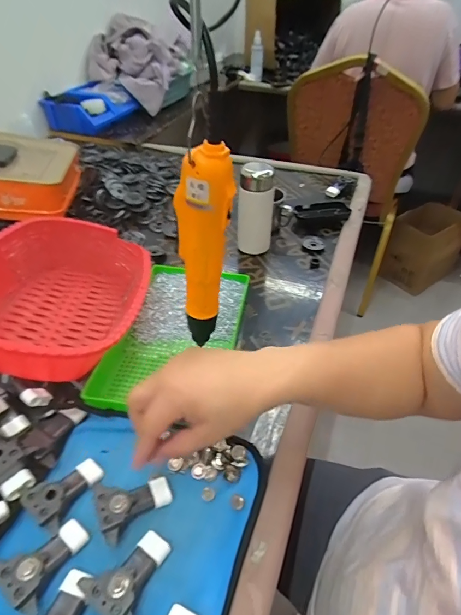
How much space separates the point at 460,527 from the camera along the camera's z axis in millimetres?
241

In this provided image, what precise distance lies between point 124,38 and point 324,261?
3.536ft

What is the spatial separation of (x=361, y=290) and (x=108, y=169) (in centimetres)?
127.0

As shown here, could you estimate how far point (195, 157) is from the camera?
0.852 ft

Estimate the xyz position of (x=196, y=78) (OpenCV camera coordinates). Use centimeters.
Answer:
(-12.8, -85.6, 141.4)

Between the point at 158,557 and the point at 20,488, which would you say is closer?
the point at 158,557

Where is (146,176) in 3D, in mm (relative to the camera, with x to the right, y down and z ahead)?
(-185, -287, 830)

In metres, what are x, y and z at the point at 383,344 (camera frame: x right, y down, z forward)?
(0.147, 0.036, 0.363)

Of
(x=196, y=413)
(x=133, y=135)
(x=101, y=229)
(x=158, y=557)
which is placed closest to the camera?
(x=196, y=413)

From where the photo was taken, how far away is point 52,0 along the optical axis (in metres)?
1.37

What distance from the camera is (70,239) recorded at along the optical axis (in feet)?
1.83

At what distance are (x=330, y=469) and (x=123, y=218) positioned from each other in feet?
1.94

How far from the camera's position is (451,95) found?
5.171ft

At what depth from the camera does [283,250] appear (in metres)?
0.69

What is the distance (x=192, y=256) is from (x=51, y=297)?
0.28 metres

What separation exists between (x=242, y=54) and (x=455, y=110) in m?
1.06

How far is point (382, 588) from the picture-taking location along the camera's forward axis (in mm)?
303

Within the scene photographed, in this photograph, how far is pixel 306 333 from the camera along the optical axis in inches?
20.81

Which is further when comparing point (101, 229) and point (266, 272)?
point (266, 272)

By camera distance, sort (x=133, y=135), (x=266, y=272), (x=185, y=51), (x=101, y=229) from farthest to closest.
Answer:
(x=185, y=51) → (x=133, y=135) → (x=266, y=272) → (x=101, y=229)

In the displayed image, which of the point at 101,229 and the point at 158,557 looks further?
the point at 101,229

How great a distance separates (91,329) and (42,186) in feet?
0.84

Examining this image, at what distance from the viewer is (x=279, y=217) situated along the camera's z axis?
28.63 inches
